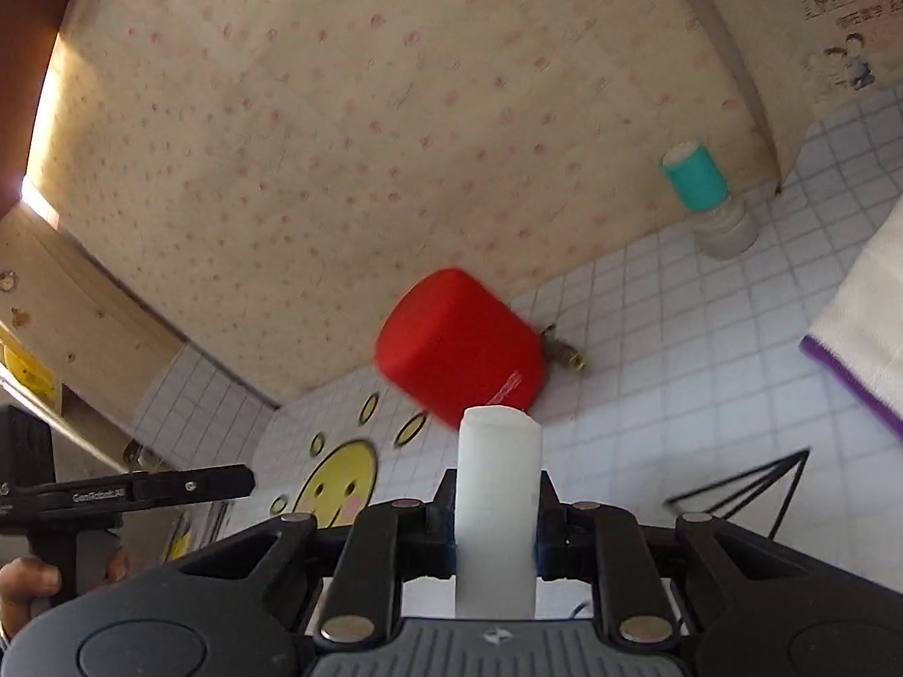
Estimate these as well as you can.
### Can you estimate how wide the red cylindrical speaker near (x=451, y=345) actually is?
Around 9.7 cm across.

